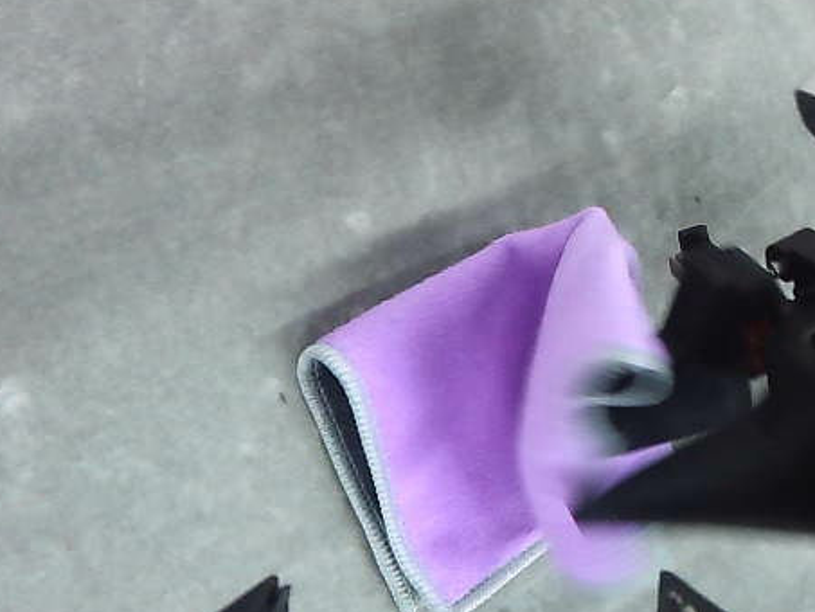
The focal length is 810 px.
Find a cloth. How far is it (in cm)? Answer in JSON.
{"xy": [457, 398], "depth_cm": 29.8}
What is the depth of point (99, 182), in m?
0.256
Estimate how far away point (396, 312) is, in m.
0.288
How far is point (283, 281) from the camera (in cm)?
28.5
